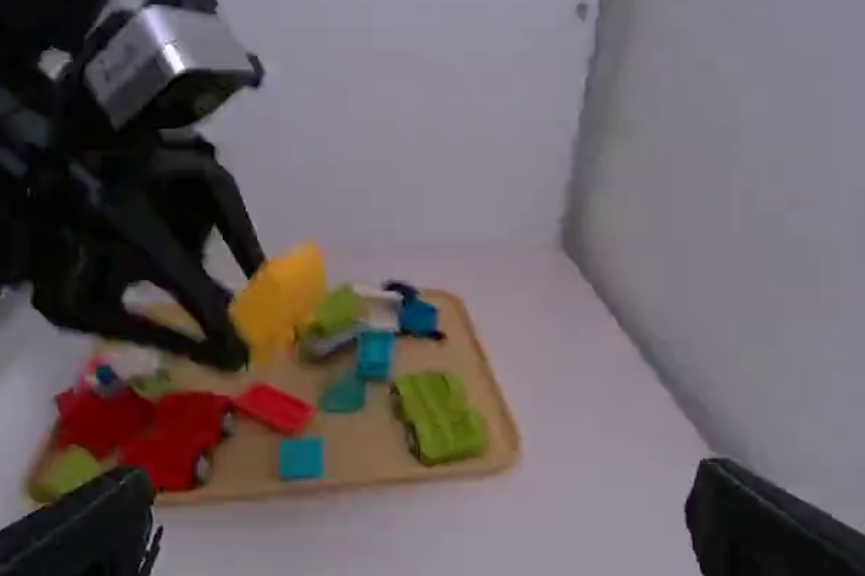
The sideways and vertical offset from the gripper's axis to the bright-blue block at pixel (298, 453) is 9 cm left and 23 cm down.
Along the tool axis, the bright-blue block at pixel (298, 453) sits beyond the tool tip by 26 cm.
